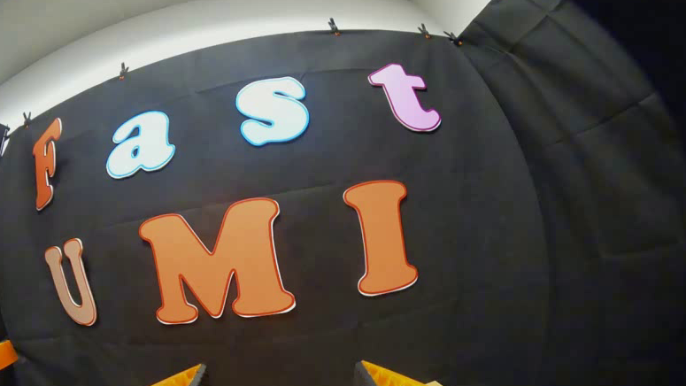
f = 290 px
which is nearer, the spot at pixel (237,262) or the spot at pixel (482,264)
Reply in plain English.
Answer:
The spot at pixel (237,262).
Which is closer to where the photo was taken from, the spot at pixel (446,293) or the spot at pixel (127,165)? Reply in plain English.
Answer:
Should be the spot at pixel (127,165).
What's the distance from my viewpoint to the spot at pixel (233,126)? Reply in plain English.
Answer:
26 inches.
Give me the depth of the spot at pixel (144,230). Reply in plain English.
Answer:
21 inches from the camera.
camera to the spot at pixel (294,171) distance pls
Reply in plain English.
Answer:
It's 26 inches away.
